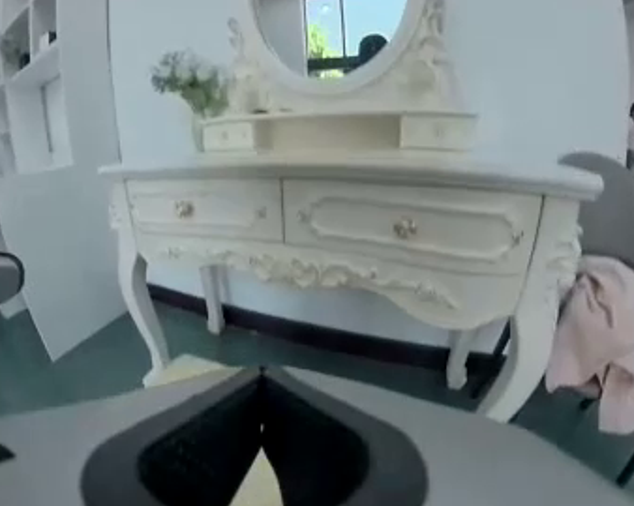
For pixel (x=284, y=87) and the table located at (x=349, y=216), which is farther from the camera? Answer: Pixel (x=284, y=87)
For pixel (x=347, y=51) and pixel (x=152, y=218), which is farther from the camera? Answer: Pixel (x=347, y=51)
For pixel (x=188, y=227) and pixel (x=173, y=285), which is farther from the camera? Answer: Pixel (x=173, y=285)
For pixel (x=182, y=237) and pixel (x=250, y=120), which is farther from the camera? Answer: Pixel (x=250, y=120)
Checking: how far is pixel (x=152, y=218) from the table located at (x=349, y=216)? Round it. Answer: 43 cm
